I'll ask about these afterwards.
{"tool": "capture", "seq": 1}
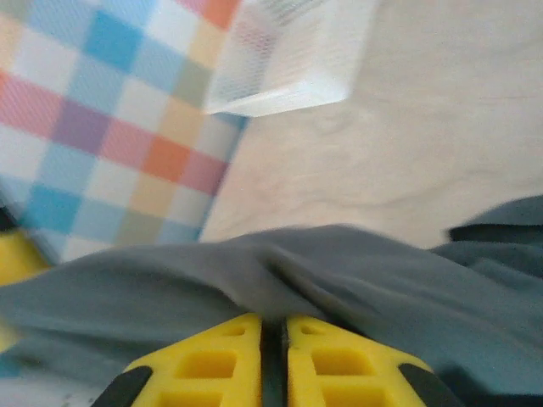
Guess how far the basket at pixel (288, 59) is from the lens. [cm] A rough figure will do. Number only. 65
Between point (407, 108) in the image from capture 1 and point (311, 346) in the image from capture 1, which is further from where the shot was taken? point (407, 108) in the image from capture 1
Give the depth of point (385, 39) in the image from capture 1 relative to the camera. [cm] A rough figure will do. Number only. 45
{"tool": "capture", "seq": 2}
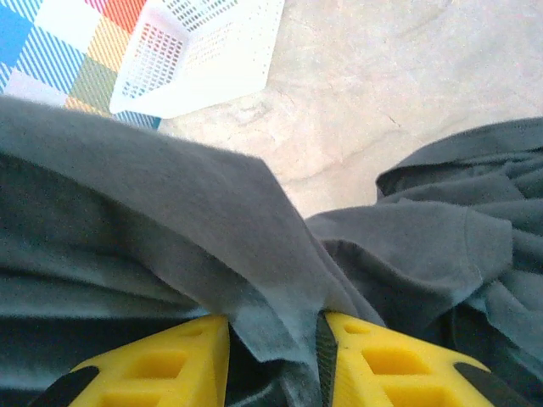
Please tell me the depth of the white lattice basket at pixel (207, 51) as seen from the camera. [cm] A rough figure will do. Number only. 64
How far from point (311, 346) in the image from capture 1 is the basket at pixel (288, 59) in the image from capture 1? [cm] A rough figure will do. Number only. 66
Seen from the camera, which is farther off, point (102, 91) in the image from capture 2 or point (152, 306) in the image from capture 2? point (102, 91) in the image from capture 2
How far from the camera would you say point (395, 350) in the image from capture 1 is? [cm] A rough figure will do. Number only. 7
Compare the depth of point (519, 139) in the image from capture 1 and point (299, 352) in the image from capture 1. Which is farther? point (519, 139) in the image from capture 1
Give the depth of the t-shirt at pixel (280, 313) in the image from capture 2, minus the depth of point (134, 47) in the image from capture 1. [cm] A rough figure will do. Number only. -56
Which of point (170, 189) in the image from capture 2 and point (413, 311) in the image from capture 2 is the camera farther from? point (413, 311) in the image from capture 2
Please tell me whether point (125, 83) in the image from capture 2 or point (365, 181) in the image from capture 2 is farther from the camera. point (125, 83) in the image from capture 2
